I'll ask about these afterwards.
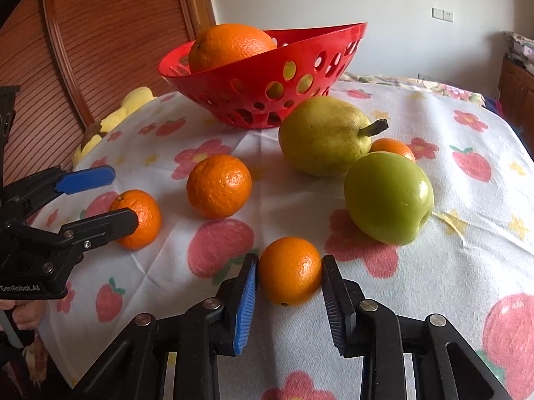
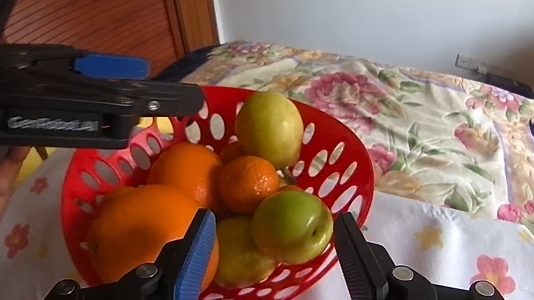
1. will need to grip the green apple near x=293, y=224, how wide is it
5.0 cm
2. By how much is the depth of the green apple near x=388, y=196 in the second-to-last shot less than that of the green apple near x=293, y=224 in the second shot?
5.2 cm
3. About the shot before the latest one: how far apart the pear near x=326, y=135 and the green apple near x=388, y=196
5.6 cm
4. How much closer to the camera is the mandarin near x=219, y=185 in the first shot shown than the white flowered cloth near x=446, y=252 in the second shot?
7.8 cm
